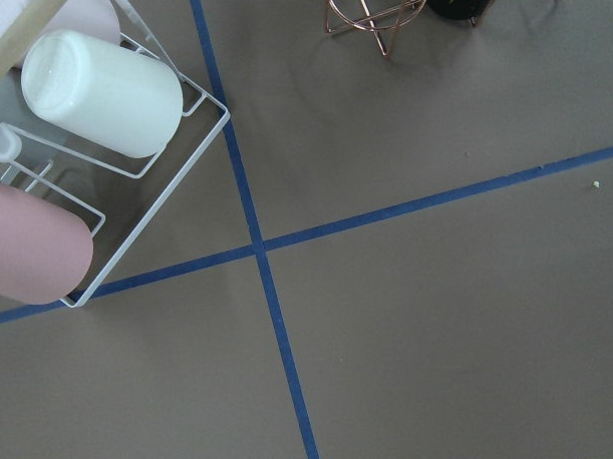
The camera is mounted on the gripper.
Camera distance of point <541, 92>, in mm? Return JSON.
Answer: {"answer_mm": 432}
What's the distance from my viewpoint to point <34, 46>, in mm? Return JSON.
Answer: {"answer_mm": 283}
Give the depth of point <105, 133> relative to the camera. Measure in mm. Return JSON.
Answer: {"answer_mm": 310}
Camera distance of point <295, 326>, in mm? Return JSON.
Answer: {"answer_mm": 415}
